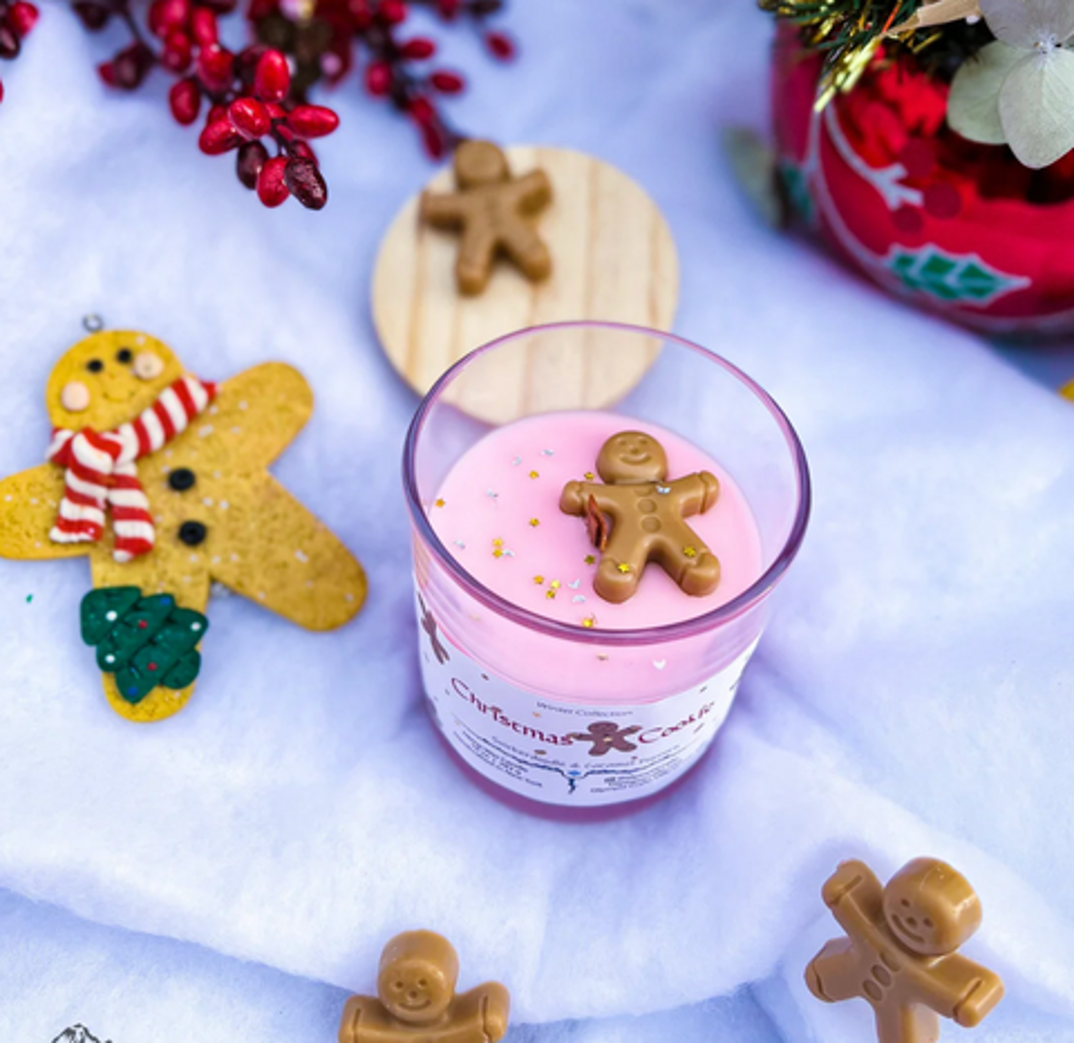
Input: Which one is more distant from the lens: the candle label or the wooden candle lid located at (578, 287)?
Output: The wooden candle lid.
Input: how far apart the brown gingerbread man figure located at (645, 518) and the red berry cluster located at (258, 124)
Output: About 0.118 m.
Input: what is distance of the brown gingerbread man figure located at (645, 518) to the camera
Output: About 0.364 m.
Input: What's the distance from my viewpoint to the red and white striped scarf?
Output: About 0.424 m.
